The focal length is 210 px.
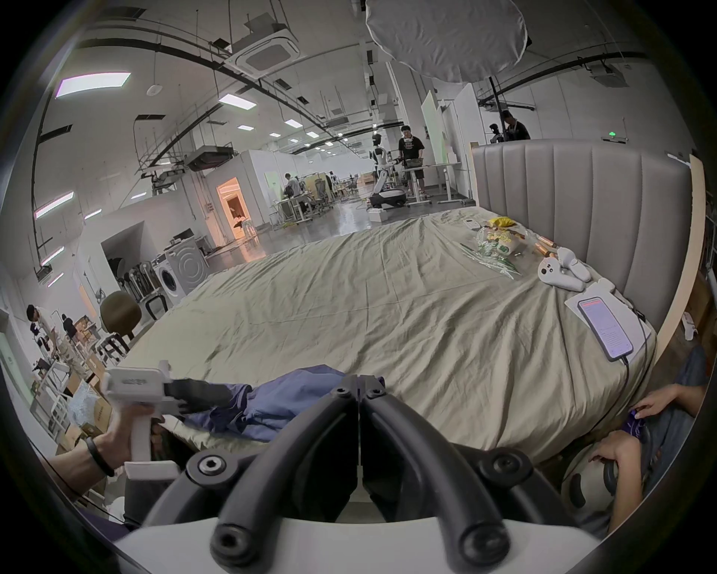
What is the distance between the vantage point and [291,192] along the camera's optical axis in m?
5.34

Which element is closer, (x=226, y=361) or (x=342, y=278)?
(x=226, y=361)

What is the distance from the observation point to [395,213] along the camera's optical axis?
3.36 m

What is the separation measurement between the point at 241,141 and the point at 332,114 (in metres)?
2.92

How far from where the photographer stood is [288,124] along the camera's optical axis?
16.688 feet

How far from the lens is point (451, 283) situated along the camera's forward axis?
0.50 meters

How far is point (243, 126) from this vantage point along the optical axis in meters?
4.55

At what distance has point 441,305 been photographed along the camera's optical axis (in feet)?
1.45

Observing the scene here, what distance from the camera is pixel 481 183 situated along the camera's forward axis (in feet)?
2.95

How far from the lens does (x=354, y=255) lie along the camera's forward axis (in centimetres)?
82.4

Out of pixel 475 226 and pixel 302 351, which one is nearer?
pixel 302 351

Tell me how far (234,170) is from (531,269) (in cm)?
715.2

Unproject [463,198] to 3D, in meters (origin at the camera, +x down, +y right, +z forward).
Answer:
(-1.517, 1.811, 3.158)

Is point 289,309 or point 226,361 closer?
point 226,361

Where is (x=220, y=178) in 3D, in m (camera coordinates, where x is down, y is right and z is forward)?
(-3.394, -4.291, 5.113)

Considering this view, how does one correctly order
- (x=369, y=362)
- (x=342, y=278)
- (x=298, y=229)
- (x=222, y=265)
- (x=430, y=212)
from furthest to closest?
(x=298, y=229), (x=222, y=265), (x=430, y=212), (x=342, y=278), (x=369, y=362)

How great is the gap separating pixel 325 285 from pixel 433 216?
2.440ft

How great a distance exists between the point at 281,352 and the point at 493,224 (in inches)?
33.20

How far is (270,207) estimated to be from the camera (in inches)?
224.10

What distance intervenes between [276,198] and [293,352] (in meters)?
6.56

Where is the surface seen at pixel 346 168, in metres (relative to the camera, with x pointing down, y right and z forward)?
(-3.647, -0.376, 5.874)

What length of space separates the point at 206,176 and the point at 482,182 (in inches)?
293.60

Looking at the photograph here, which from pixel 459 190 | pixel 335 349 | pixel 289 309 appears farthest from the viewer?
pixel 459 190
